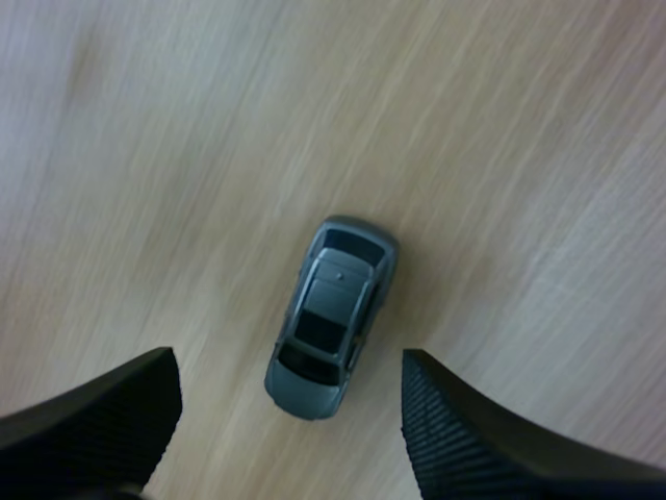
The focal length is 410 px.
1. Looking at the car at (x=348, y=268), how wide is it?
Approx. 2.4 cm.
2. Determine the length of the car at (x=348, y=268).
Approx. 6.7 cm.
